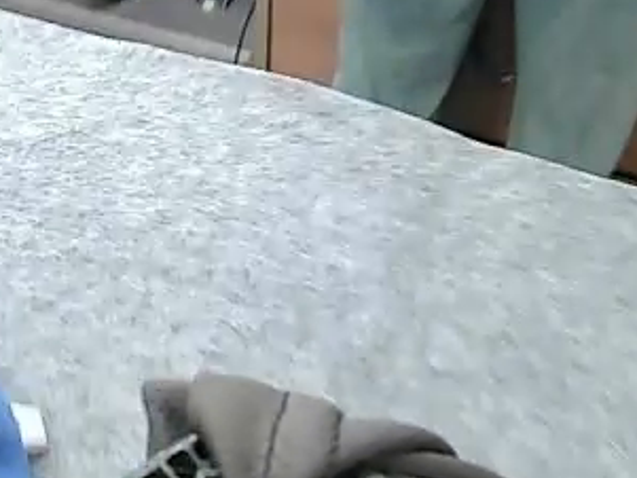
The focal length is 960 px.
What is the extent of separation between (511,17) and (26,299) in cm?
79.8

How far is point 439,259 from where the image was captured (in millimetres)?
362

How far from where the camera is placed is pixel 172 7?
1735 mm

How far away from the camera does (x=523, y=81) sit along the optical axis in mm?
979

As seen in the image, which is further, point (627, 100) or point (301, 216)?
point (627, 100)

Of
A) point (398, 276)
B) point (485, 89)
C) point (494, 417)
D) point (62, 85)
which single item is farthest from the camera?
point (485, 89)

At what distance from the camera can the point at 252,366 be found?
0.319 metres

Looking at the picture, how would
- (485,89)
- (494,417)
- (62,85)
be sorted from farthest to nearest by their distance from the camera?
(485,89)
(62,85)
(494,417)

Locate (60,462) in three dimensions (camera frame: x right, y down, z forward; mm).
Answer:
(-78, 67, 287)

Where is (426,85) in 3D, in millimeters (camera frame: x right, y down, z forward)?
(110, -156, 991)

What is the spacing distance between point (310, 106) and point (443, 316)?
0.123 m

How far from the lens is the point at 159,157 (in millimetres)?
387

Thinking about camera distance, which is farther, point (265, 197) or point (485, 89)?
point (485, 89)

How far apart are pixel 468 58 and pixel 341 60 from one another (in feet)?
0.549

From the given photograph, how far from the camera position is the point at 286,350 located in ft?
1.067

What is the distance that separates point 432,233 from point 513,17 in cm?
71.0

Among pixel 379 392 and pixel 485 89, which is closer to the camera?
pixel 379 392

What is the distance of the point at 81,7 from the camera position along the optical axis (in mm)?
1712

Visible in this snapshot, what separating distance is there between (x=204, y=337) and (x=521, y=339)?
0.363ft

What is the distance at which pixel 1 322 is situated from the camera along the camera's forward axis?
1.055ft

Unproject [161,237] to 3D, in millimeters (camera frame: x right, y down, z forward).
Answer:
(-58, 0, 356)

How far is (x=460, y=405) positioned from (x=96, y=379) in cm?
11.9

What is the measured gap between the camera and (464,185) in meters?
0.391
